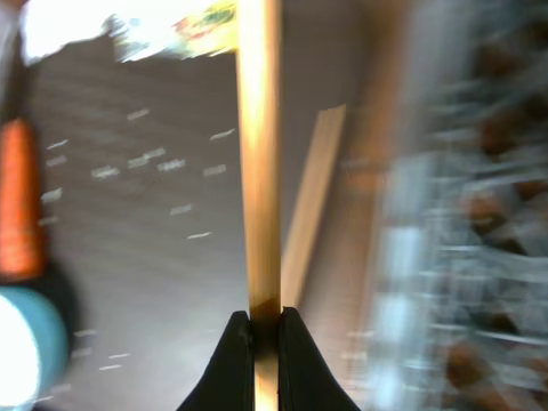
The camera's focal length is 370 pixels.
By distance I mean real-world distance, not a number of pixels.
| d(point <461, 53>, point <341, 104>) | 0.089 m. |
| point <484, 155> z distance from camera | 0.258 m. |
| greater camera distance (point <254, 111>, point <498, 323>) | Point <498, 323>. |
| d(point <484, 155>, point <254, 111>) | 0.235 m. |
| point <461, 53> depth estimate | 0.260 m. |
| viewer distance to point <384, 207> | 0.280 m. |
